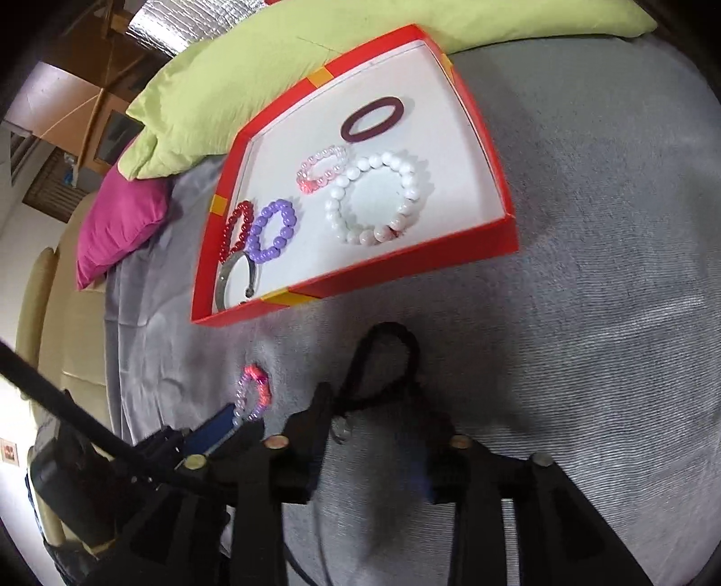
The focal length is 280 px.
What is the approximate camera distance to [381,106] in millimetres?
173

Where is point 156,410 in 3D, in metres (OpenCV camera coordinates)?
(-0.298, 0.132, 0.297)

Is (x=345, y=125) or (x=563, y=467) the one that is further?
(x=345, y=125)

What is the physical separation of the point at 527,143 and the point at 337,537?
10.14 inches

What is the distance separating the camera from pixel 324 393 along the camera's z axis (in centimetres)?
11.1

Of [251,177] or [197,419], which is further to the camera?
[251,177]

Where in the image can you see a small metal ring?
[388,374]

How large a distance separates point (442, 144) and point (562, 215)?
0.269 feet

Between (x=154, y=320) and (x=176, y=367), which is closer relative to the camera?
(x=176, y=367)

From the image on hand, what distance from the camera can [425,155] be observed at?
0.472ft

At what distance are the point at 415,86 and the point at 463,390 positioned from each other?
22.4 centimetres

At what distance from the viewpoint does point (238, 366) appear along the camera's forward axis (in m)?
0.205

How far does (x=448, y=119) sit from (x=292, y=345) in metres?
0.181

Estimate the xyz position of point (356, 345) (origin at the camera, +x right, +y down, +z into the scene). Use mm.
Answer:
(-5, 15, 148)

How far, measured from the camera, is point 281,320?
185 millimetres

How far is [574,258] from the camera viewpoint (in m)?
0.097

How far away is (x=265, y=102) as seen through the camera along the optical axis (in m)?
0.251

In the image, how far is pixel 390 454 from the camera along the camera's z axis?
123 millimetres
